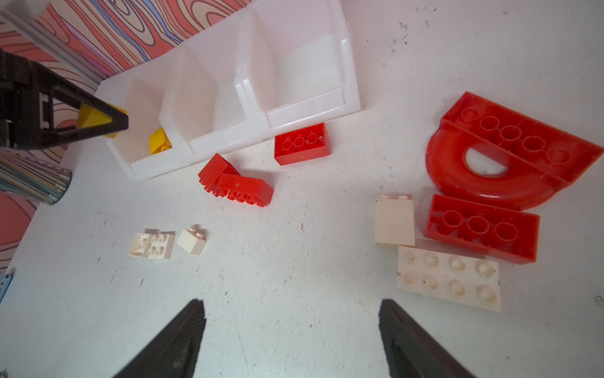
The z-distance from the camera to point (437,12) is 28.2 centimeters.
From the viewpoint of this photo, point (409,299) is 19.0 centimeters away.
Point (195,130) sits 31.3 centimeters from the camera.
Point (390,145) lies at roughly 24.2 centimeters from the camera.
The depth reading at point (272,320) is 22.0 centimeters.
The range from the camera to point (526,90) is 21.7 centimeters.
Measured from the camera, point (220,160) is 27.9 centimeters away.
